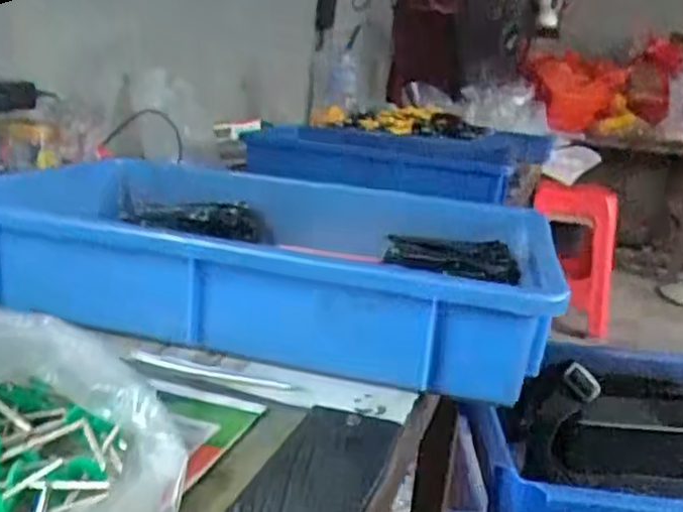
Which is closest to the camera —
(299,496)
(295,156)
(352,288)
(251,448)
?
(299,496)

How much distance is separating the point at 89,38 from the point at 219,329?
1138 mm

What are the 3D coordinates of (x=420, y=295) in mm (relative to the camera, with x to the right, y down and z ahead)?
(44, 22, 399)

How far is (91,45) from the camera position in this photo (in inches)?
55.95

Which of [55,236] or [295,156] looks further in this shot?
[295,156]

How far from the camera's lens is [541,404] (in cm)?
60.4

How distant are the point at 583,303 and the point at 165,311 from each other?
2.365m

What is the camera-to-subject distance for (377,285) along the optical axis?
40.6cm

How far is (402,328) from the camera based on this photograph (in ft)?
1.363

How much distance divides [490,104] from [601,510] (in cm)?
188.3

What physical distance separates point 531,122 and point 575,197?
360 mm

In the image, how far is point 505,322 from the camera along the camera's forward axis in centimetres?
39.4

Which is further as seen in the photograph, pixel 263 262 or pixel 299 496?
pixel 263 262

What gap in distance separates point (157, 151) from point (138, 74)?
0.189 meters

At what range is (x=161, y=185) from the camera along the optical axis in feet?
2.562

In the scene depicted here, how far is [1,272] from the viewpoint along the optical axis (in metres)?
0.486

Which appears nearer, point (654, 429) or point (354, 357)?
point (354, 357)

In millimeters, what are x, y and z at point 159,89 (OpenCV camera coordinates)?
(-374, -344, 1451)

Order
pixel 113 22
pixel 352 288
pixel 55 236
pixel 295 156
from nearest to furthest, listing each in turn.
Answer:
pixel 352 288, pixel 55 236, pixel 295 156, pixel 113 22

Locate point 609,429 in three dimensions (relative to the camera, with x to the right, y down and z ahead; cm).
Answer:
(22.6, 14.7, 60.6)

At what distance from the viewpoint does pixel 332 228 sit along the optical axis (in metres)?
0.746

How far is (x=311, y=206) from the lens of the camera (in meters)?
0.736

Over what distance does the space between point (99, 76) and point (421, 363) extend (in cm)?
116.0
